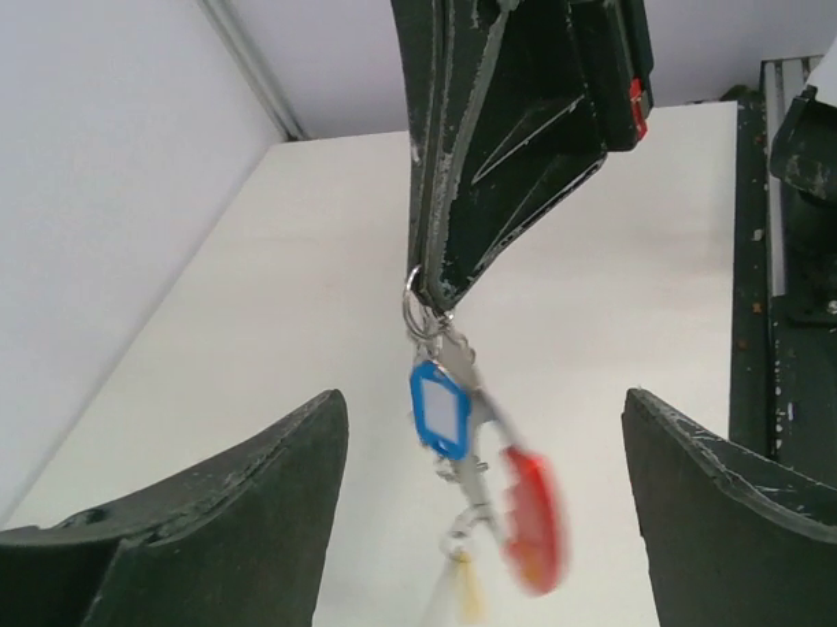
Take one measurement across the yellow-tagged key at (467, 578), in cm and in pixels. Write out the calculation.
Real span ≈ 5.2 cm
Edges: (463, 550), (473, 622)
Span in the image = √((473 − 463)² + (622 − 550)²) = 73 px
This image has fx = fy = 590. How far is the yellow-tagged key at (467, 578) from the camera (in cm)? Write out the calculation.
Depth = focal length × real span ÷ span in the image = 590 × 5.2 ÷ 73 = 42.0 cm
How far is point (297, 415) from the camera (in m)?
0.125
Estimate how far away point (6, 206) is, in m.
0.611
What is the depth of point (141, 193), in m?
0.756
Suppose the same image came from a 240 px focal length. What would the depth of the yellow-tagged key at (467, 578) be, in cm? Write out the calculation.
Depth = focal length × real span ÷ span in the image = 240 × 5.2 ÷ 73 = 17.1 cm
